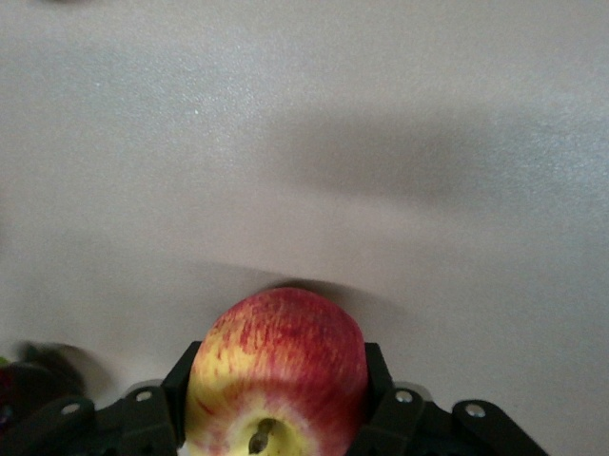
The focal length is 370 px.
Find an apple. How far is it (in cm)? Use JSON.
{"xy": [278, 384], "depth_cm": 11.2}
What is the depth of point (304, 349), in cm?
11.7
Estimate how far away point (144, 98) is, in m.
0.150
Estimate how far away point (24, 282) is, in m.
0.179
